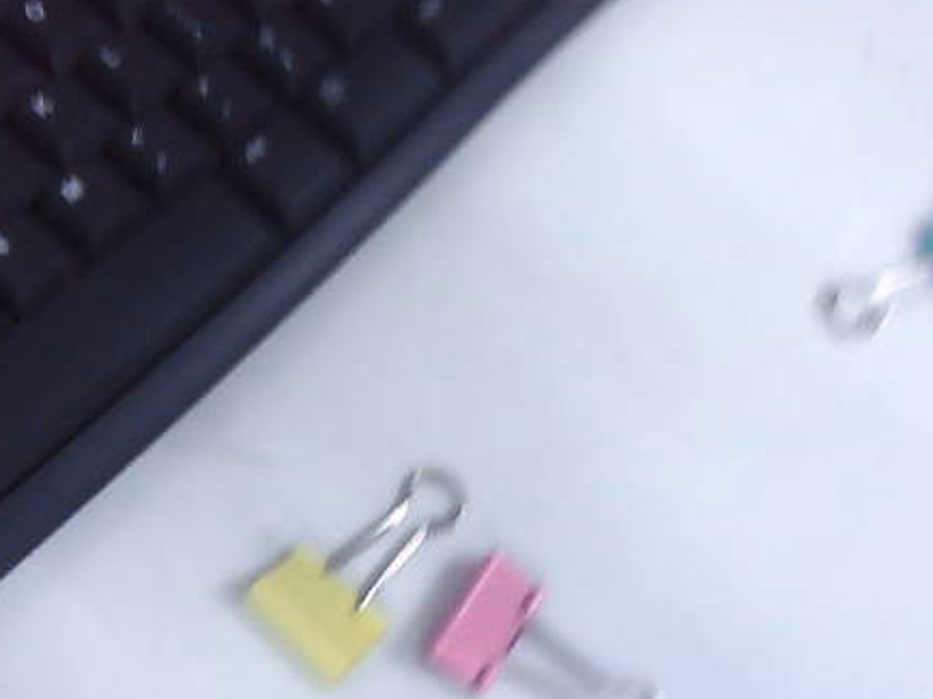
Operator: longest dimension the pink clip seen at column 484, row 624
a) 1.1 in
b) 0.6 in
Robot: a
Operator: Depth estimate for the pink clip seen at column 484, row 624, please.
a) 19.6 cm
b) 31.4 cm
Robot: a
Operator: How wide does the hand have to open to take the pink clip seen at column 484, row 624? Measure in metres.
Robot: 0.015 m
